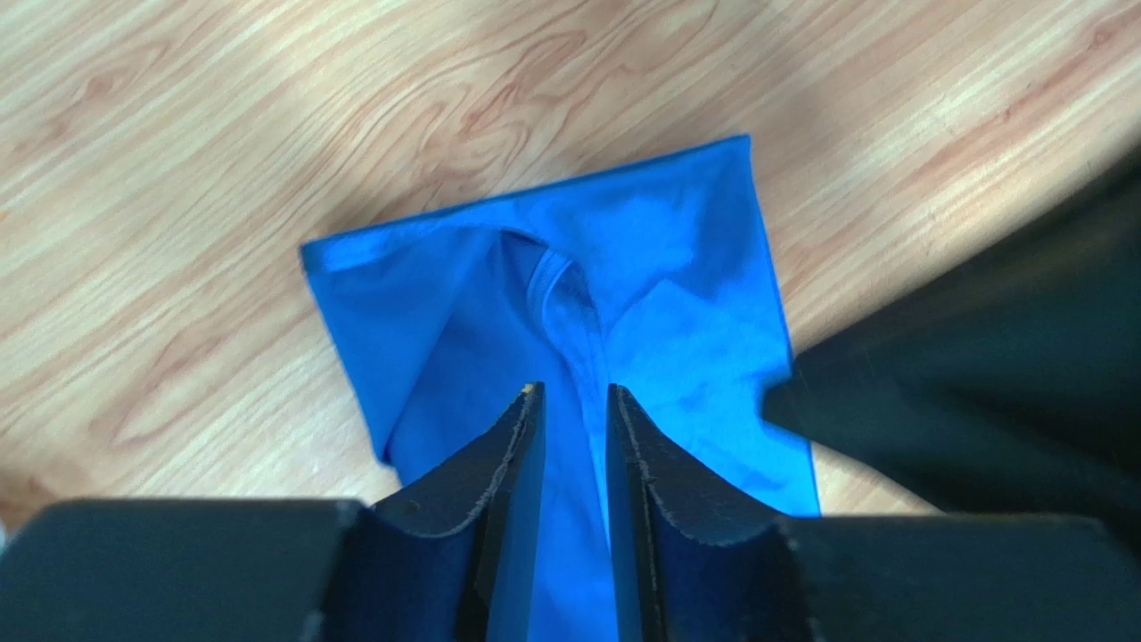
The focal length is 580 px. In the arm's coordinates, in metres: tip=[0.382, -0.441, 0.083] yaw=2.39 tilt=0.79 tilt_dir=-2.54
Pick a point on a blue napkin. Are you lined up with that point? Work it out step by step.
Blue napkin: at (588, 282)
Spot straight below the gripper: (541, 360)
Error right in the image ≈ 0.017 m
Error up in the image ≈ 0.028 m
Image right, in the arm's axes = (cos(yaw), sin(yaw)) = (cos(2.39), sin(2.39)) = (-0.731, 0.683)
Image up, in the arm's axes = (-sin(yaw), cos(yaw)) = (-0.683, -0.731)
Move = error right × image right + error up × image up = 0.017 × (-0.731, 0.683) + 0.028 × (-0.683, -0.731) = (-0.032, -0.009) m
Goal = tip + move = (0.382, -0.441) + (-0.032, -0.009) = (0.350, -0.450) m
Length of the move = √((-0.032)² + (-0.009)²) = 0.033 m
Lined up (within 0.02 m)? 0.033 ≥ 0.02, so no
